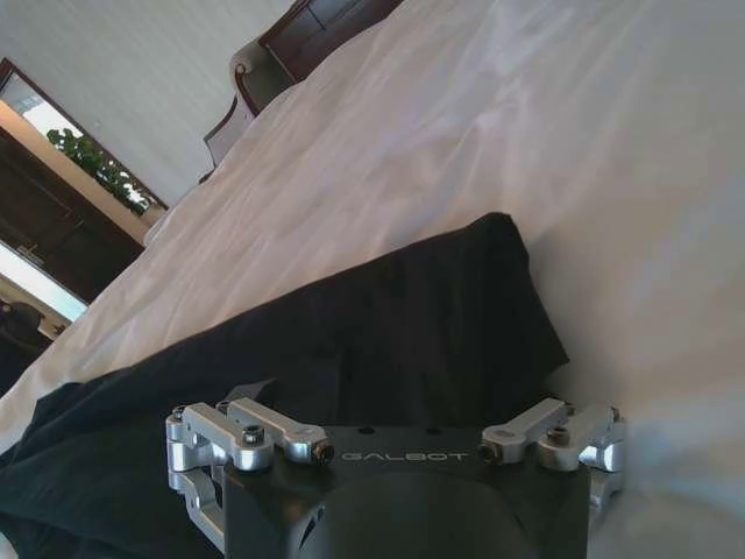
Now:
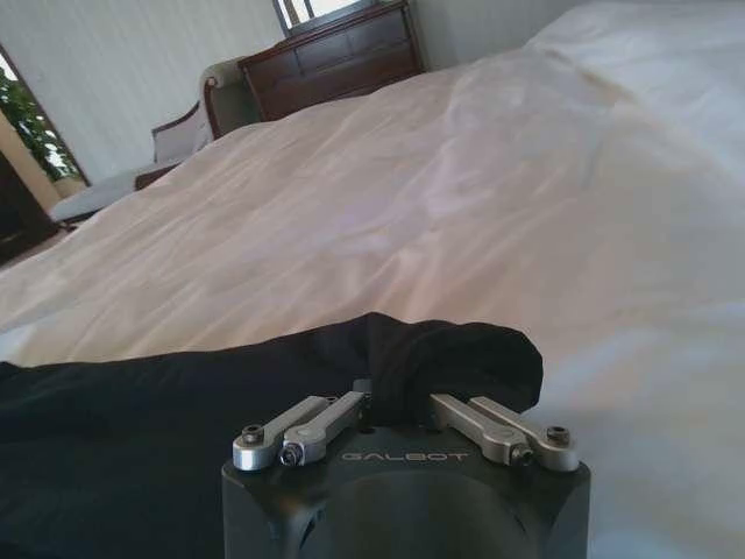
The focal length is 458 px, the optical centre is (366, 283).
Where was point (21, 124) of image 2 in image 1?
[98, 173]
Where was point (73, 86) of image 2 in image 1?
[127, 122]
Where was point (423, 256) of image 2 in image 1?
[506, 108]
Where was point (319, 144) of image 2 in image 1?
[356, 72]
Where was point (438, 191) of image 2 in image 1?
[502, 45]
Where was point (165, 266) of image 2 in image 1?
[234, 232]
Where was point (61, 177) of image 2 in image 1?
[144, 210]
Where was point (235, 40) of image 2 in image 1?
[250, 21]
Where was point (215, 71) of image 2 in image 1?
[241, 57]
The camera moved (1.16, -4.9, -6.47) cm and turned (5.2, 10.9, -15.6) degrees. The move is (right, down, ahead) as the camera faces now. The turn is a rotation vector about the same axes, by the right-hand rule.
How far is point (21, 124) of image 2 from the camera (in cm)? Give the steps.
Match in image 1: (98, 173)
Lens distortion: small
Without the rotation = (98, 173) rotated by (-5.2, -10.9, 15.6) degrees = (16, 117)
Shift in y = 117 - 124 = -7 px, too small to triangulate
Estimated depth ≈ 439.7 cm
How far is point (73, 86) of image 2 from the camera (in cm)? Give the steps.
Match in image 1: (127, 122)
Lens distortion: small
Without the rotation = (127, 122) rotated by (-5.2, -10.9, 15.6) degrees = (69, 77)
Shift in y = 77 - 86 = -9 px, too small to triangulate
Estimated depth ≈ 379.3 cm
